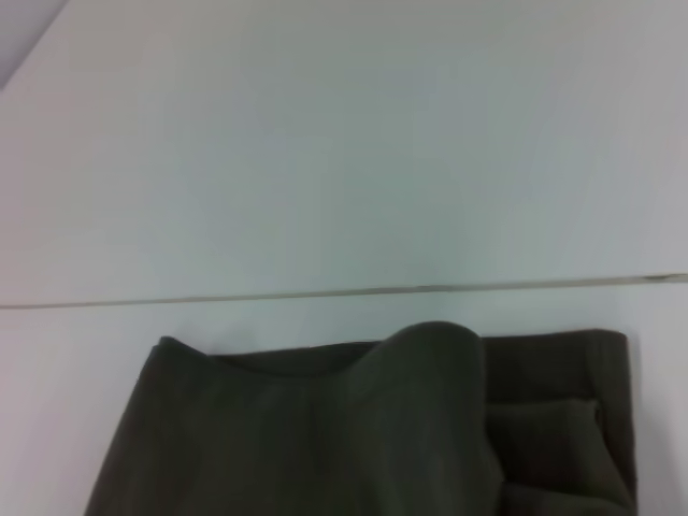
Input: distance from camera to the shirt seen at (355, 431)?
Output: Roughly 30.1 centimeters from the viewpoint.
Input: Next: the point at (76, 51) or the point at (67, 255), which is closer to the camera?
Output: The point at (67, 255) is closer to the camera.
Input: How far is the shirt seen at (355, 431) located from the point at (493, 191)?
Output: About 16.1 centimeters apart.
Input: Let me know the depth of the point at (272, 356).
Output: The camera is 36.5 centimeters from the point at (272, 356).
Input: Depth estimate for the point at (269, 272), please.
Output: Around 41.1 centimeters.
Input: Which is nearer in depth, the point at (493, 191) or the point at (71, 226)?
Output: I'd say the point at (493, 191).
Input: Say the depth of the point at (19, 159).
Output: Depth: 66.1 centimeters.
